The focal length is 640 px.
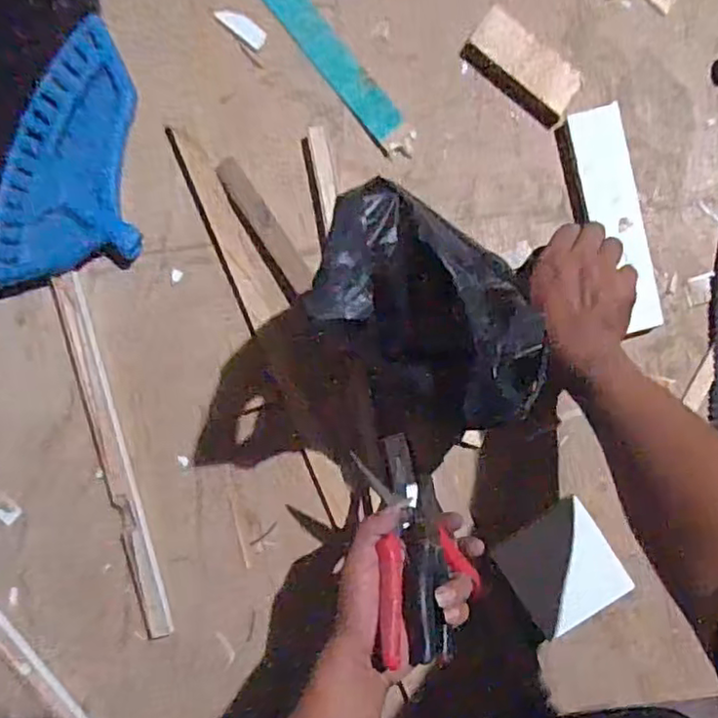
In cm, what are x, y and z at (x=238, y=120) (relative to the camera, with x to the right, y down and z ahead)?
(-9.9, -20.2, 63.4)

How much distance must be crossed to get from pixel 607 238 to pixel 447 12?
0.25 m

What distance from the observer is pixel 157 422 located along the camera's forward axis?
635 millimetres

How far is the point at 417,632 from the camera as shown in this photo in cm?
46.0

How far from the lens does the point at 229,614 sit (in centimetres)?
61.9

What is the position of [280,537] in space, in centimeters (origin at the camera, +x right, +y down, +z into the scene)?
(-7.5, 17.4, 62.2)

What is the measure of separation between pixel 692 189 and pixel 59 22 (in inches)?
22.41

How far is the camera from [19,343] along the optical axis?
65.5cm

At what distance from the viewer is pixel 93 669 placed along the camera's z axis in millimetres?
620

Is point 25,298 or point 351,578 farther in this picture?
point 25,298

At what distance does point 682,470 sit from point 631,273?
22.8 centimetres

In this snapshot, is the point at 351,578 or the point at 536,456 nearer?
the point at 351,578

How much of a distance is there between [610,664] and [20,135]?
0.71 metres

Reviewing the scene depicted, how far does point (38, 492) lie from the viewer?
0.65 meters

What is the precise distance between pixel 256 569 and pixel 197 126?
0.40 meters

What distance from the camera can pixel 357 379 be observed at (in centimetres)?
59.5

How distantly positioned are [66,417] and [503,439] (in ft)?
1.34

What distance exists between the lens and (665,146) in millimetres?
593

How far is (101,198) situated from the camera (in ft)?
2.10

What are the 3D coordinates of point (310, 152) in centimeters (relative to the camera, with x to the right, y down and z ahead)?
(-3.8, -17.8, 62.8)
